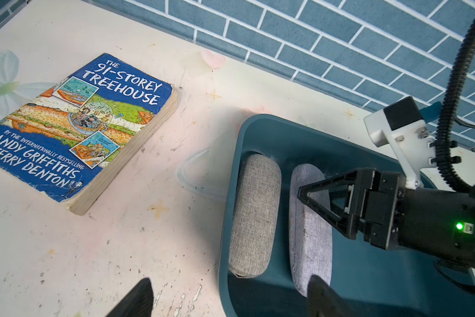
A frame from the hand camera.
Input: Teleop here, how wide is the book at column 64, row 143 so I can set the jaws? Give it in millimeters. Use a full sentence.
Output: The true width of the book at column 64, row 143 is 135 mm.
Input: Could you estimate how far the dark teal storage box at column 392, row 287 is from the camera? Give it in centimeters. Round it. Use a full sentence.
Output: Looking through the camera, the dark teal storage box at column 392, row 287 is about 30 cm away.
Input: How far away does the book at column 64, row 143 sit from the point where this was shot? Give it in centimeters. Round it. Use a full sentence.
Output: Measured from the camera, the book at column 64, row 143 is 23 cm away.
